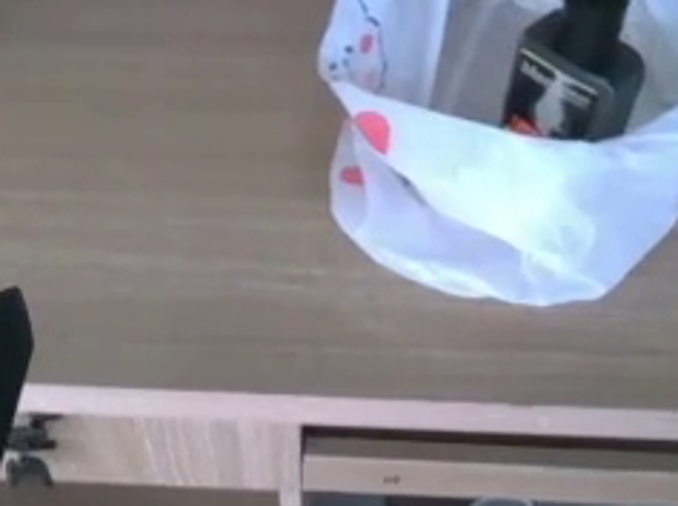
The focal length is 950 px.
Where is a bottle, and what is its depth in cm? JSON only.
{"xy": [579, 70], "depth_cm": 47.2}
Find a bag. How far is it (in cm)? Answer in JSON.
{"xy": [510, 218], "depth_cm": 45.9}
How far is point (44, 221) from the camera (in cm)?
53.8
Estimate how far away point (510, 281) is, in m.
0.467
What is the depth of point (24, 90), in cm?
60.1
